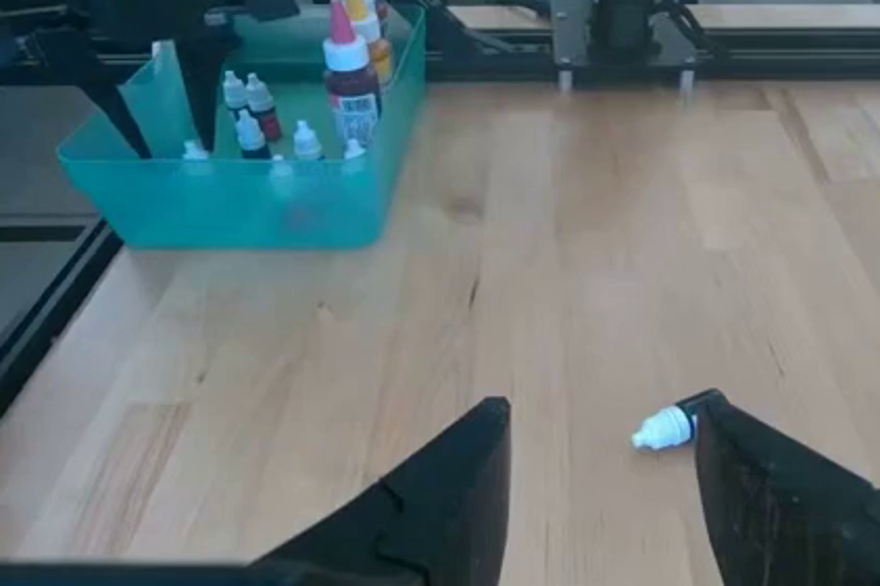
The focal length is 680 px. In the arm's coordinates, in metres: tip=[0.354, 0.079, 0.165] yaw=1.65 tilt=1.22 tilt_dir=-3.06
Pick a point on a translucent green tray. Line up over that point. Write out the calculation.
Translucent green tray: pixel (224, 203)
Where the gripper would land: below the image
Offset right in the image ≈ -0.201 m
Offset up in the image ≈ 0.283 m
Image right, in the arm's axes = (cos(yaw), sin(yaw)) = (cos(1.65), sin(1.65)) = (-0.079, 0.997)
Image up, in the arm's axes = (-sin(yaw), cos(yaw)) = (-0.997, -0.079)
Move = offset right × image right + offset up × image up = -0.201 × (-0.079, 0.997) + 0.283 × (-0.997, -0.079) = (-0.266, -0.223) m
Target = tip + move = (0.354, 0.079) + (-0.266, -0.223) = (0.088, -0.144) m
Distance to move = √((-0.266)² + (-0.223)²) = 0.347 m
Lined up before the move (within 0.02 m)? 0.347 ≥ 0.02, so no
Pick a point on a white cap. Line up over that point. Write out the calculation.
White cap: pixel (307, 138)
Where the gripper would land: below the image
Offset right in the image ≈ -0.168 m
Offset up in the image ≈ 0.352 m
Image right, in the arm's axes = (cos(yaw), sin(yaw)) = (cos(1.65), sin(1.65)) = (-0.079, 0.997)
Image up, in the arm's axes = (-sin(yaw), cos(yaw)) = (-0.997, -0.079)
Move = offset right × image right + offset up × image up = -0.168 × (-0.079, 0.997) + 0.352 × (-0.997, -0.079) = (-0.338, -0.195) m
Target = tip + move = (0.354, 0.079) + (-0.338, -0.195) = (0.016, -0.116) m
Distance to move = √((-0.338)² + (-0.195)²) = 0.390 m
Lined up before the move (within 0.02 m)? 0.390 ≥ 0.02, so no
